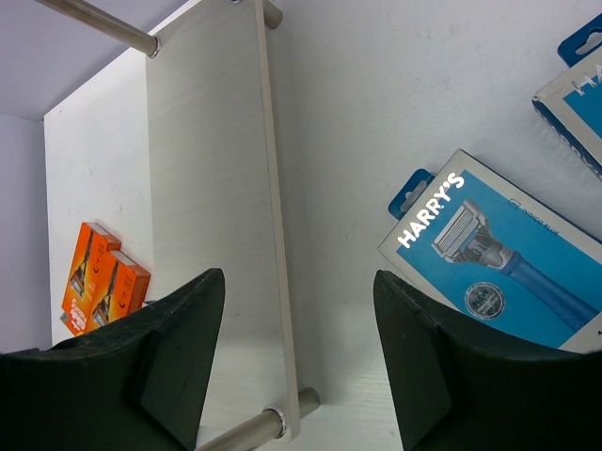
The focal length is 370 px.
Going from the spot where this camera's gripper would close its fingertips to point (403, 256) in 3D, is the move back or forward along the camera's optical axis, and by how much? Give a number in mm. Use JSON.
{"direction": "forward", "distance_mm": 171}

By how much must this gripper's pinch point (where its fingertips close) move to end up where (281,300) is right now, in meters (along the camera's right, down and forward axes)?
(-0.014, 0.055, 0.210)

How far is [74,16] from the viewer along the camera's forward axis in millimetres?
415

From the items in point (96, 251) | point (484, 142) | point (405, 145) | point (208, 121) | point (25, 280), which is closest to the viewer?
point (484, 142)

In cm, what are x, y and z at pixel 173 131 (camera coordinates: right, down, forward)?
(-15.7, -11.7, 46.3)

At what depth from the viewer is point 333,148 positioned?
405 mm

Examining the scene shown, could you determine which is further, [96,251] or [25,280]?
[25,280]

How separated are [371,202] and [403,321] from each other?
0.282m

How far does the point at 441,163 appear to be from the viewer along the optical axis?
1.115 ft

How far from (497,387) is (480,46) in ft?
1.157

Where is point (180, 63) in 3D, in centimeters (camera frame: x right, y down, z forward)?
(-15.0, -20.2, 46.2)

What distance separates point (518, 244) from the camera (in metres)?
0.271

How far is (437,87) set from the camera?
0.345 m

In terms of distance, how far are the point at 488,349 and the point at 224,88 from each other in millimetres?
409

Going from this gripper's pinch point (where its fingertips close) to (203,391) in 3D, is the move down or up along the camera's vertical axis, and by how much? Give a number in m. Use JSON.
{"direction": "down", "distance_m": 0.037}

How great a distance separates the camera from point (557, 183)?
288mm

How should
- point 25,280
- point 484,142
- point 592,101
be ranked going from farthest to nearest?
point 25,280
point 484,142
point 592,101

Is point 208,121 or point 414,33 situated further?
point 208,121

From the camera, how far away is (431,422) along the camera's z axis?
0.269ft

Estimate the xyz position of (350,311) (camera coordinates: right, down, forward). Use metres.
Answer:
(0.053, 0.091, 0.384)

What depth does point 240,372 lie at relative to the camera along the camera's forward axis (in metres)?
0.380

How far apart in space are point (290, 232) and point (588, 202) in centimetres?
27.8

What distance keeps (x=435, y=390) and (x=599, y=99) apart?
27.6 centimetres

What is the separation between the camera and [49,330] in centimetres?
80.8

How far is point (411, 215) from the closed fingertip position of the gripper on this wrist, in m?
0.199

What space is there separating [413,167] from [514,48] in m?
0.128

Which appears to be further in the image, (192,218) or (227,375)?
(192,218)
